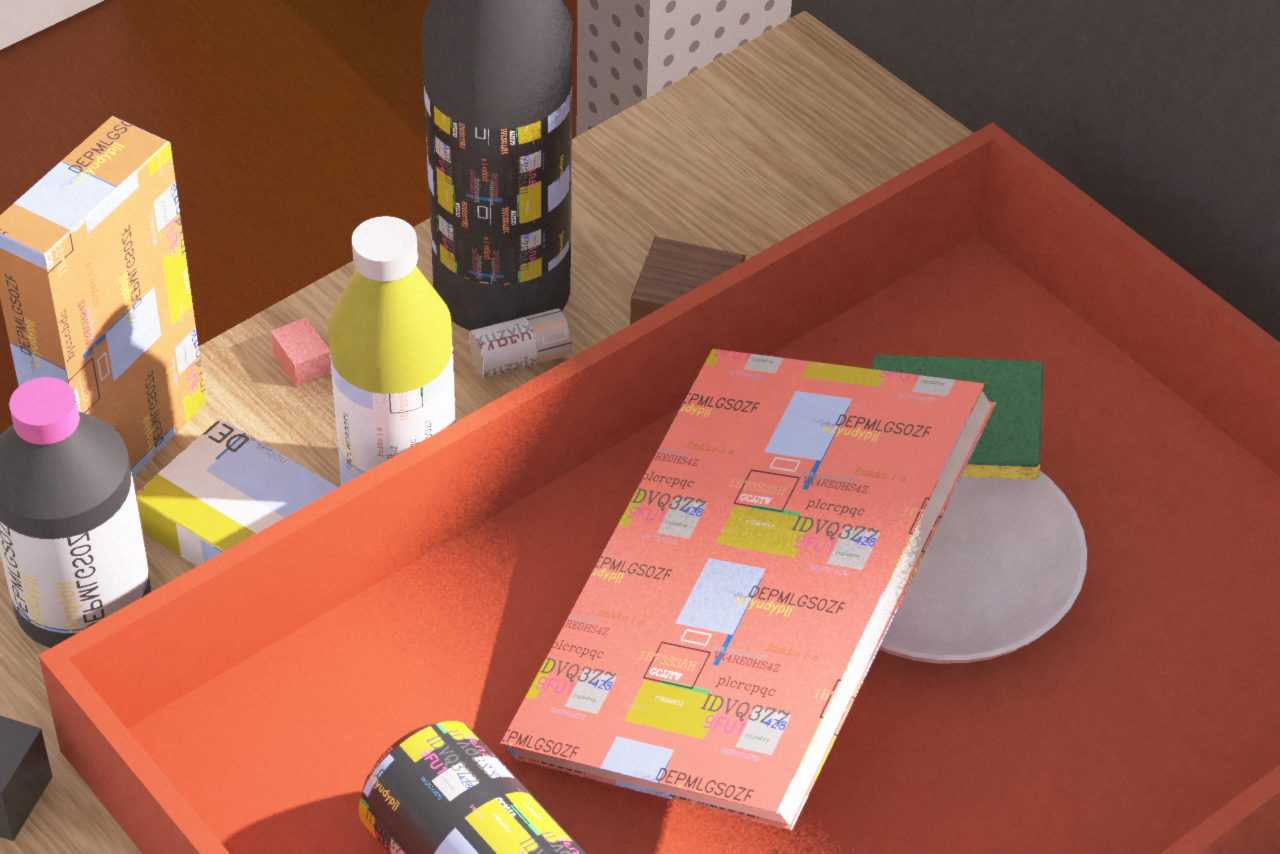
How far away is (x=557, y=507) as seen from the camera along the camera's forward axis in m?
1.41

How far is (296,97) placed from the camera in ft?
9.26

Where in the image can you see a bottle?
[388, 351]

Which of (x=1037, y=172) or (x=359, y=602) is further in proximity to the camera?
(x=1037, y=172)

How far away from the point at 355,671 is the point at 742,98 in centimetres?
47.5

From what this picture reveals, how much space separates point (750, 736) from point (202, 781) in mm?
265

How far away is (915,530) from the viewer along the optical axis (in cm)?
126.2

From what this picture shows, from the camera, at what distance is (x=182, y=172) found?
274.2 cm

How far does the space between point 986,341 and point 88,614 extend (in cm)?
50.5

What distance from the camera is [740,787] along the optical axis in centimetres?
121.3

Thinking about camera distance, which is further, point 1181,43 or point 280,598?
point 1181,43

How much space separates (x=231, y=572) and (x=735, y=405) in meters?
0.26

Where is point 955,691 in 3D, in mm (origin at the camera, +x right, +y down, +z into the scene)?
(154, 129, 1338)

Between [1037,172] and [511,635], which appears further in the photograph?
[1037,172]

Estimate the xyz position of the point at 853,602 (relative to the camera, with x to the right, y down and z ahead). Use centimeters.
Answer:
(9.7, 8.0, 124.8)

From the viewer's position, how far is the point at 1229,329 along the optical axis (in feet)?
4.64

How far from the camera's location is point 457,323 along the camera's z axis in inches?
59.05

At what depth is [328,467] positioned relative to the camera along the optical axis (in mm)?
1429

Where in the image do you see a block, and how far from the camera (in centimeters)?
[301, 352], 146.0 centimeters
